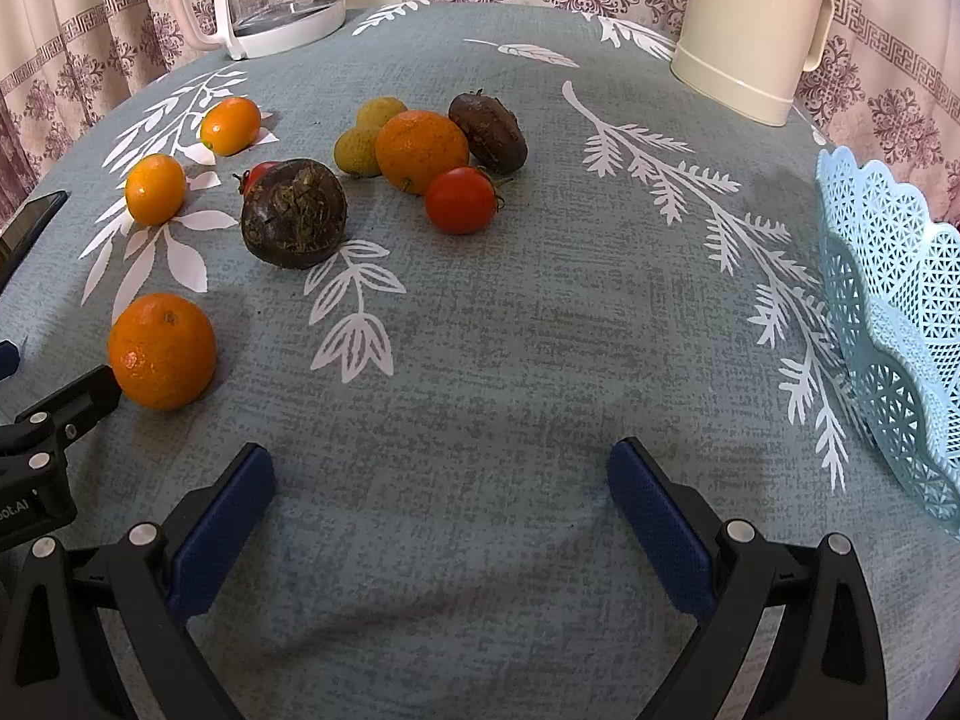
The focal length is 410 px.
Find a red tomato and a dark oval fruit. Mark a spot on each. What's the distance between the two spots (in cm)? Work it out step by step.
Red tomato: at (460, 198), depth ~ 14.7 cm
Dark oval fruit: at (295, 207), depth ~ 13.8 cm
Gap across the image ~ 5.9 cm
Depth gap = 14.7 - 13.8 = 0.9 cm
Straight-line distance = sqrt(gap across the image**2 + depth gap**2) = sqrt(5.9**2 + 0.9**2) = 6.0 cm
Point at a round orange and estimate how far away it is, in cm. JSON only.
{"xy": [161, 343], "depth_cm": 10.6}
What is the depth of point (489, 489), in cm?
10.4
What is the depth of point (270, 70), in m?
0.304
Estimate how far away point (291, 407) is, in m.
0.121
